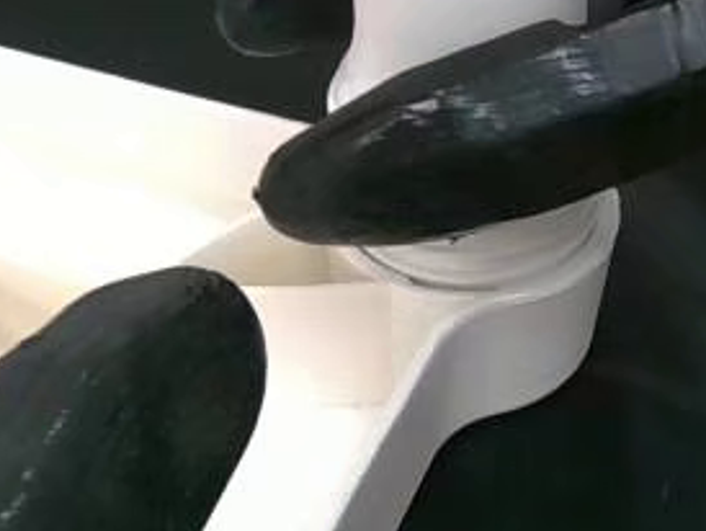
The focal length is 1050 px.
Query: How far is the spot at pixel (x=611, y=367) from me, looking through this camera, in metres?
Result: 0.230
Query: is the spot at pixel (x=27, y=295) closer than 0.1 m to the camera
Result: no
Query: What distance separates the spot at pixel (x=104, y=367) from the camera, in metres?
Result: 0.076
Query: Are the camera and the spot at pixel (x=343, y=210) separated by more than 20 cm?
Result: no
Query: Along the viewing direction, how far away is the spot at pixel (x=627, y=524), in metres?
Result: 0.204
